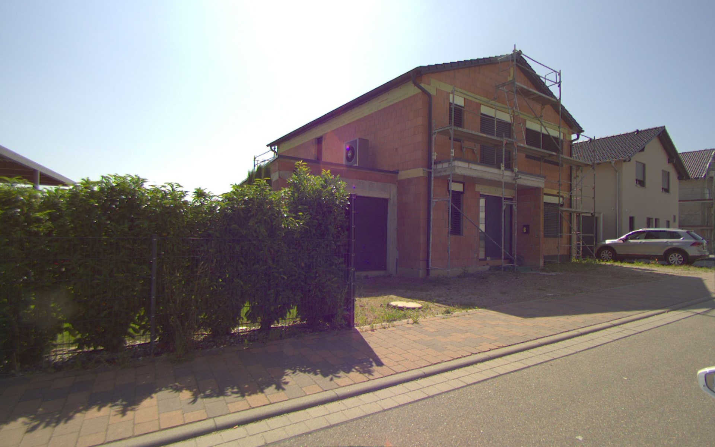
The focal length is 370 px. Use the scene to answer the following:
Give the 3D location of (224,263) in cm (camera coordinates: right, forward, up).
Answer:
(-169, 455, -45)

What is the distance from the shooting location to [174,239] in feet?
14.2

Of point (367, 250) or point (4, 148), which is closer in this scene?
point (4, 148)

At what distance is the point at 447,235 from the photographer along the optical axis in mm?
12078

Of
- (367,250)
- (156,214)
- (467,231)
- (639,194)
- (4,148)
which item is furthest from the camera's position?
(639,194)

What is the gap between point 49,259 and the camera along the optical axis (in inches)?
147

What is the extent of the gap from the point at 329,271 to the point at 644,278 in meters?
10.4

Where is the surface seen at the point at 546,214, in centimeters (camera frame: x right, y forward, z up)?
(798, 1575, 50)

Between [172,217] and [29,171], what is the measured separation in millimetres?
8334

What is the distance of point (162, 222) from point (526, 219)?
12.8 meters

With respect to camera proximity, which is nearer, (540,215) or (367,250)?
(367,250)

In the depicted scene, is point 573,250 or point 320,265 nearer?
point 320,265

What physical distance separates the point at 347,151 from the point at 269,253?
854 centimetres

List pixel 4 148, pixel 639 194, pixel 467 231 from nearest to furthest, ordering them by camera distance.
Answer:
pixel 4 148 → pixel 467 231 → pixel 639 194

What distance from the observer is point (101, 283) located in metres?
3.86

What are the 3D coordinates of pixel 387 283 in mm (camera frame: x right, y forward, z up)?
(771, 10447, -1568)

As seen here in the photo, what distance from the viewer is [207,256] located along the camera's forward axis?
4.41m

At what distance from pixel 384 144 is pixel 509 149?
17.0ft

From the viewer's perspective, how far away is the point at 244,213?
4.68m

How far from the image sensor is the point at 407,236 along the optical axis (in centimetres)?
1163

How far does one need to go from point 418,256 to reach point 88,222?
8796 millimetres

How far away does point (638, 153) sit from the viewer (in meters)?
21.8

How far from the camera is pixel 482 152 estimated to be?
13295mm
